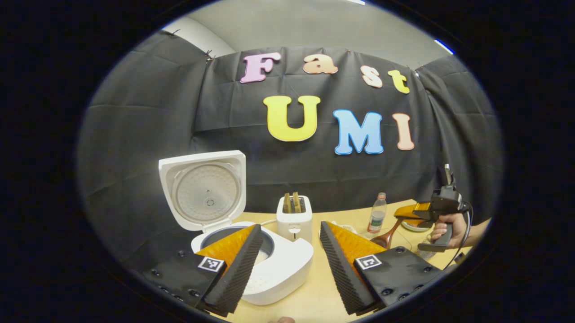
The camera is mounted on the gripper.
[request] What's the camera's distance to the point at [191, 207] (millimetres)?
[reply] ~330 millimetres
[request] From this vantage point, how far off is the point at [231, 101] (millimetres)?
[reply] ~856 millimetres
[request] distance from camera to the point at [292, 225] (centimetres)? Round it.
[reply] ~48 centimetres
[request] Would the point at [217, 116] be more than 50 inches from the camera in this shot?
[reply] no
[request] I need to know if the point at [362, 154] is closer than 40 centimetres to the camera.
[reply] no
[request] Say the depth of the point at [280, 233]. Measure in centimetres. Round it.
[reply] ~49 centimetres
